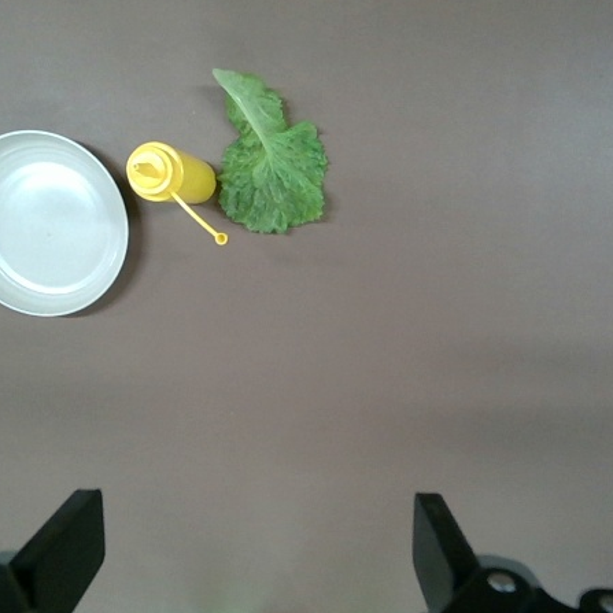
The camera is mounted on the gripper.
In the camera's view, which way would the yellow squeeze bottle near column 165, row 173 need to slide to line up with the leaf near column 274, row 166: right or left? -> right
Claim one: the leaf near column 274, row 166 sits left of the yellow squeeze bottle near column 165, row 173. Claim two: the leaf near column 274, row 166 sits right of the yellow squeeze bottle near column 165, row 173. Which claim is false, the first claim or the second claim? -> the first claim
